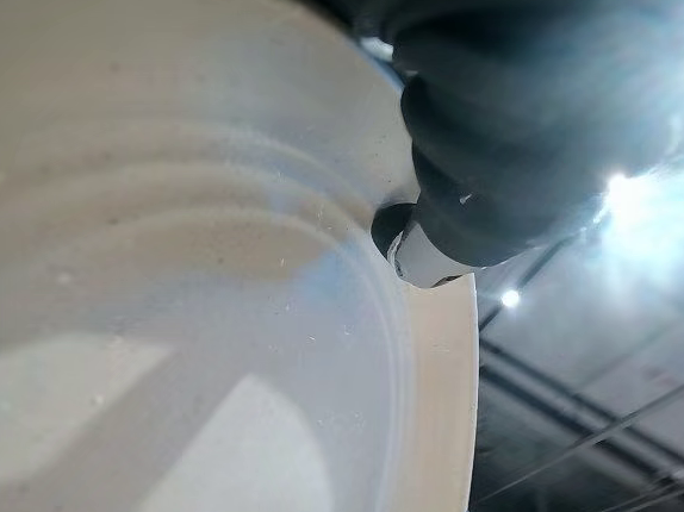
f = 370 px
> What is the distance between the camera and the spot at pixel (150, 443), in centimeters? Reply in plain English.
From the lens, the spot at pixel (150, 443) is about 11 centimeters away.
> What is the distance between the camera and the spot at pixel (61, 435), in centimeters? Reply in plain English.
From the lens, the spot at pixel (61, 435) is about 10 centimeters away.
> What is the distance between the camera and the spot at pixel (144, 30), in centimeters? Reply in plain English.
From the lens, the spot at pixel (144, 30) is about 8 centimeters away.
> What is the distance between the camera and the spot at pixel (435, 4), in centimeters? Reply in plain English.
From the lens, the spot at pixel (435, 4) is about 6 centimeters away.
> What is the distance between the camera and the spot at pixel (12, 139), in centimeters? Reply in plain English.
From the lens, the spot at pixel (12, 139) is about 7 centimeters away.
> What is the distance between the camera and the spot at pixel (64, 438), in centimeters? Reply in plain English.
From the lens, the spot at pixel (64, 438) is about 10 centimeters away.
